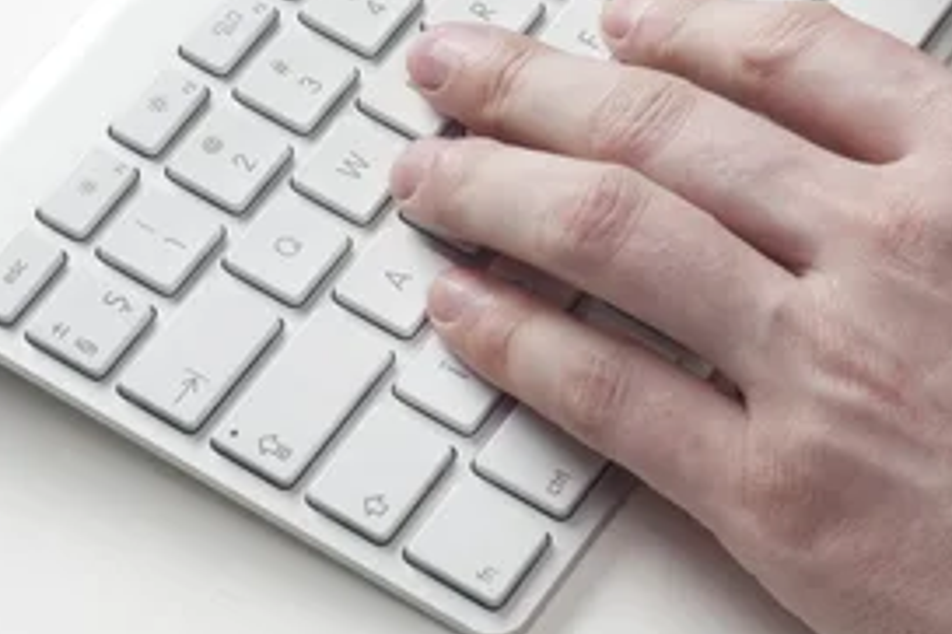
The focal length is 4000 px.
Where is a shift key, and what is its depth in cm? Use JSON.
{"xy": [302, 397], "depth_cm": 59.8}
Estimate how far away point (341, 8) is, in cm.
63.8
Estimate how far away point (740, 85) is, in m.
0.63
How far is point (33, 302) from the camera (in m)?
0.61
